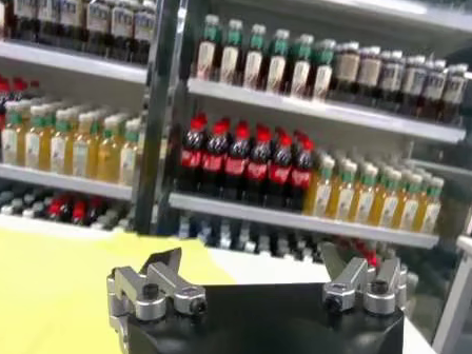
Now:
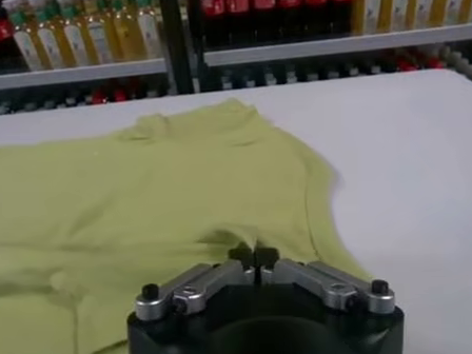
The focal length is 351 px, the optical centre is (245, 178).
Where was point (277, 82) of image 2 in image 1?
[231, 236]
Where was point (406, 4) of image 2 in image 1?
[350, 202]
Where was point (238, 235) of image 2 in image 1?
out of view
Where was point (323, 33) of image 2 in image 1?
[279, 205]
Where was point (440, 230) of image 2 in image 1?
out of view
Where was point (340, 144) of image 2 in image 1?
hidden
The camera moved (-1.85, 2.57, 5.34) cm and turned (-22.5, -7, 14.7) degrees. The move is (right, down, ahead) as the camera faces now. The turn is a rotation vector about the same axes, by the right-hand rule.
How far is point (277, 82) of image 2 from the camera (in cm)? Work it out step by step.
In image 1: (231, 236)
Lens distortion: small
Corrected for the turn = (231, 236) rotated by (22.5, 7, -14.7) degrees = (272, 94)
Parallax in y = 94 - 82 = 12 px
Pixels from centre = 94 - 178 = -84 px
Depth = (focal length * move down - pixels from centre * move ahead) / parallax = (351 * 2.57 - (-84) * 5.34) / 12 = (902.07 - (-448.56)) / 12 = 1350.63 / 12 = 112.6 cm
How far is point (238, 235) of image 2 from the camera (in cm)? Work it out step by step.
In image 1: out of view, so can't triangulate
Depth ~ 28.1 cm
